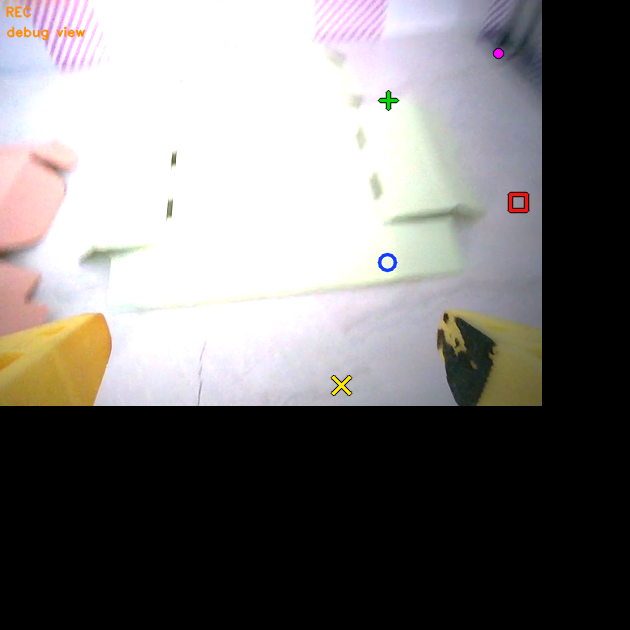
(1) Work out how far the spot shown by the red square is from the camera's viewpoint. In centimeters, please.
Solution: ~23.7 cm
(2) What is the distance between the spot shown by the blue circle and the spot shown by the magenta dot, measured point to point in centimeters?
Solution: ~32.0 cm
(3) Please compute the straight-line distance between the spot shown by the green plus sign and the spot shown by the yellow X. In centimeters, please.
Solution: ~26.7 cm
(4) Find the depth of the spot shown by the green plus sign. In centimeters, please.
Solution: ~33.1 cm
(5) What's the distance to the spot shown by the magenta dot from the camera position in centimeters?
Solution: ~37.0 cm
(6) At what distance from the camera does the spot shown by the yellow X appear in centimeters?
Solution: ~17.4 cm
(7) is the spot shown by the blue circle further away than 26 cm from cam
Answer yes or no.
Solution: no
